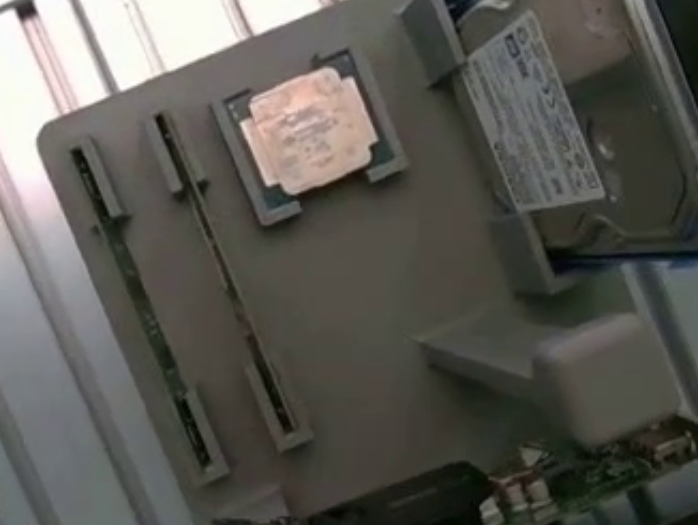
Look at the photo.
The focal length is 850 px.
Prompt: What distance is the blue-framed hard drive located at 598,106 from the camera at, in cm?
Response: Approx. 25.7 centimetres

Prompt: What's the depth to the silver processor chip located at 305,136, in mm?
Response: Approx. 340 millimetres

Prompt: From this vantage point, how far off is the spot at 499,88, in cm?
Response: Approx. 31.3 centimetres

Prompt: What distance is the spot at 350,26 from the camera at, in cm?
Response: Approx. 35.8 centimetres

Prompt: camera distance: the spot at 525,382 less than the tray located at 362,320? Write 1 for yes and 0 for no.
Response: 1

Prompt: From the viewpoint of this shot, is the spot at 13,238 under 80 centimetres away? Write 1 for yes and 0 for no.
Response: 1

